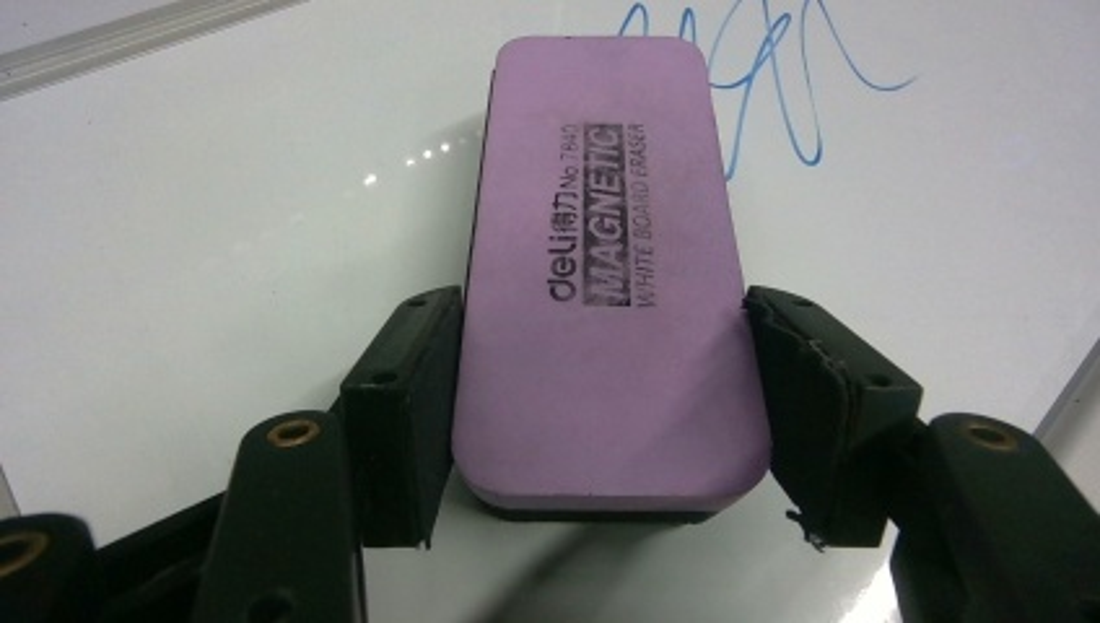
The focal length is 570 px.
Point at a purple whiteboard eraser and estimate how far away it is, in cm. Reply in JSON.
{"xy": [613, 421], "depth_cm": 8.0}
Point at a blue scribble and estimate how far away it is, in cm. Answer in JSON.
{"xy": [808, 146], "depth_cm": 17.3}
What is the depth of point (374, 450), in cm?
6.9
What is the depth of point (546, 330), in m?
0.09
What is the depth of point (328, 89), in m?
0.17
